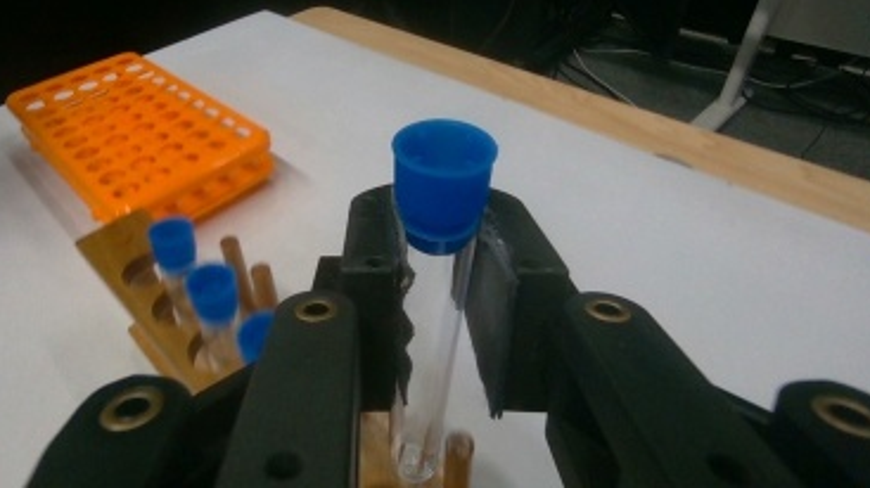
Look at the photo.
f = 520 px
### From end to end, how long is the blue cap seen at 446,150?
0.7 inches.

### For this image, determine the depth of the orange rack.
14.8 inches.

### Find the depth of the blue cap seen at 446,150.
2.8 inches.

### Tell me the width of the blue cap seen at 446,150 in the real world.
0.5 inches.

